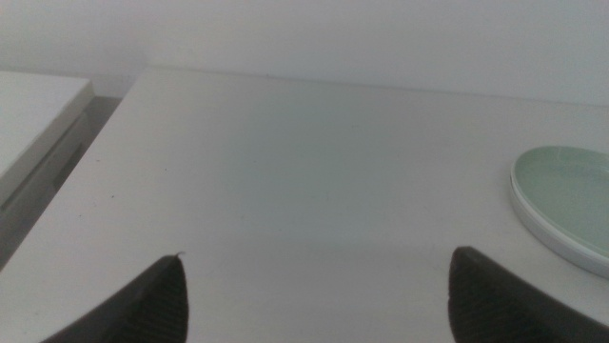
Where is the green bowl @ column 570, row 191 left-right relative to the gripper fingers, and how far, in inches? Probably 10.9 inches right.
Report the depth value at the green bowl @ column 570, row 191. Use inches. Close to 17.9 inches.
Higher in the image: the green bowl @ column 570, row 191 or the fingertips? In the image, the green bowl @ column 570, row 191 appears higher than the fingertips.
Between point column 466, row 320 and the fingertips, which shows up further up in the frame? The fingertips are further up in the frame.
